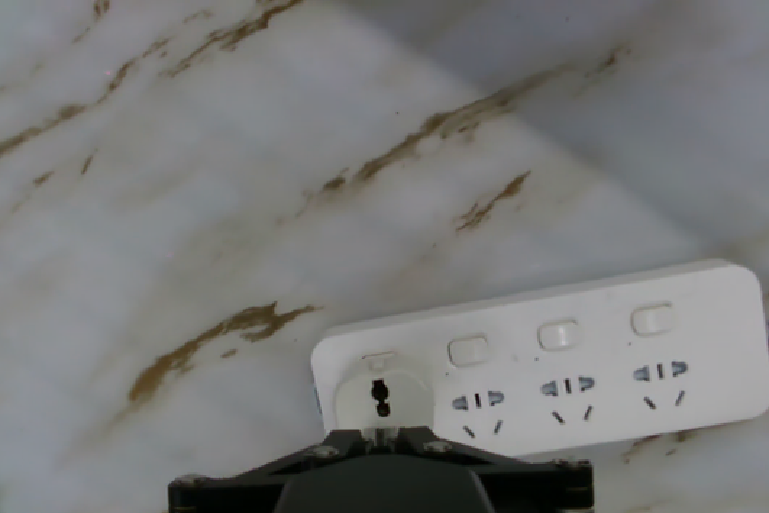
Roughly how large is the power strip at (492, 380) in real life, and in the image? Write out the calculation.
Real span ~ 20.7 cm
Edge pixels: (322, 410), (763, 333)
Apparent span = sqrt((763 - 322)**2 + (410 - 333)**2) = 448 px
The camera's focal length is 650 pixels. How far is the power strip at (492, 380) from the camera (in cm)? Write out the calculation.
Distance from the camera = focal length * real span / apparent span = 650 * 20.7 / 448 = 30.0 cm
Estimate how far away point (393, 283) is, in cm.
33.4
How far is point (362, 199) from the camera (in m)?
0.329
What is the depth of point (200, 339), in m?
0.343
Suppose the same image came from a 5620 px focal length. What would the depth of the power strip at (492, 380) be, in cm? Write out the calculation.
Distance from the camera = focal length * real span / apparent span = 5620 * 20.7 / 448 = 259.7 cm
